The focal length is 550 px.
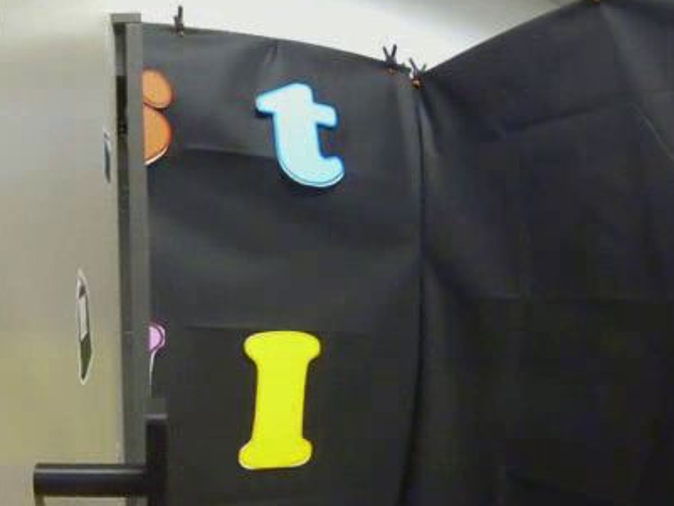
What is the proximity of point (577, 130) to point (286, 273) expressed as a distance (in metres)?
0.665

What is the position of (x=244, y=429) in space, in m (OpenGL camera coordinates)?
(-0.165, -0.378, -0.975)

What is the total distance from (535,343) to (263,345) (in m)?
0.527

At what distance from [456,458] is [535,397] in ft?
0.832

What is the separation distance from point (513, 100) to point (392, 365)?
69.2cm

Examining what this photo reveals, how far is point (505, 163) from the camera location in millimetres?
1111

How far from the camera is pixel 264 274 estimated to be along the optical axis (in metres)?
1.052

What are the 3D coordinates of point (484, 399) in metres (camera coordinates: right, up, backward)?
(0.317, -0.315, -1.073)

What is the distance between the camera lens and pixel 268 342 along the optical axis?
102.7 cm

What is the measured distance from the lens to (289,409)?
1.023 m

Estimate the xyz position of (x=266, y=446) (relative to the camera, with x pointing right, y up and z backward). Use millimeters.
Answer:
(-123, -420, -988)

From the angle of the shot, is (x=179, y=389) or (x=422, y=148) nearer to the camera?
(x=179, y=389)

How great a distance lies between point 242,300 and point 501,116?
0.707m

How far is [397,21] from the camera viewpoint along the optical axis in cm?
138.3

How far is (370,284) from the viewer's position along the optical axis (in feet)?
3.769

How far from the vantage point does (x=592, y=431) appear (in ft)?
2.788

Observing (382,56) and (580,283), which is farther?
(382,56)

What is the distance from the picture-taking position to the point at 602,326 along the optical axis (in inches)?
34.77

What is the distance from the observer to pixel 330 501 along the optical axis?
1.028 metres

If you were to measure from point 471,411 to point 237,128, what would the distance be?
2.623 feet
